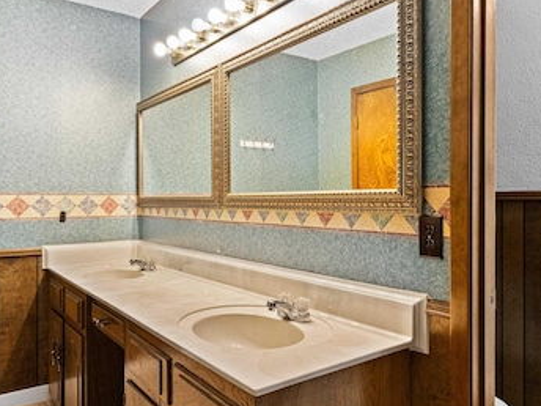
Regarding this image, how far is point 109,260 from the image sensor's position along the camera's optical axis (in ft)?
9.37

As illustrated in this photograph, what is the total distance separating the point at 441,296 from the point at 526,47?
1318 mm

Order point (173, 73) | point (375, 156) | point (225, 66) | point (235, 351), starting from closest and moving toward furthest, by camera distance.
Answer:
point (235, 351)
point (375, 156)
point (225, 66)
point (173, 73)

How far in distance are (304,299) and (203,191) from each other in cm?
101

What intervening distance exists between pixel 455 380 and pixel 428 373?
81 millimetres

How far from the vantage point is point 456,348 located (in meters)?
1.18

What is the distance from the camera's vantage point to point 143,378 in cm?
144

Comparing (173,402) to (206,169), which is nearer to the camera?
(173,402)

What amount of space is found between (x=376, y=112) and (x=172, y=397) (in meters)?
1.00

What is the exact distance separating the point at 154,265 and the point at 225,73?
1.09 metres

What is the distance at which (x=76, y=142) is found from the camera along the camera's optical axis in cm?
288

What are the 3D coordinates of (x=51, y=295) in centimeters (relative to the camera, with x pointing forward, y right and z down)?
(255, -115, 48)

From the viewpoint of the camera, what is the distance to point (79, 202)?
2900 millimetres

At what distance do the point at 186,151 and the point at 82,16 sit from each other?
3.80 feet

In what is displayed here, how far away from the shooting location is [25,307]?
272cm

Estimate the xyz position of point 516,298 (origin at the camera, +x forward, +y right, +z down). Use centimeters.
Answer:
(199, 105, 41)

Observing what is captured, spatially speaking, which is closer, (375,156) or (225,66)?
(375,156)

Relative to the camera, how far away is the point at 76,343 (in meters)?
2.10

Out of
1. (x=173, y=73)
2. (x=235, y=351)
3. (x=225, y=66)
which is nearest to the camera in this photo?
(x=235, y=351)

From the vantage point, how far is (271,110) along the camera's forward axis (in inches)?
75.8

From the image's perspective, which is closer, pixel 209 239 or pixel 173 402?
pixel 173 402

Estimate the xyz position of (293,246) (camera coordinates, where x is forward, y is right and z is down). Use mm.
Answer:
(1771, 87, 161)

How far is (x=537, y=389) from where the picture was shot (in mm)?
1926
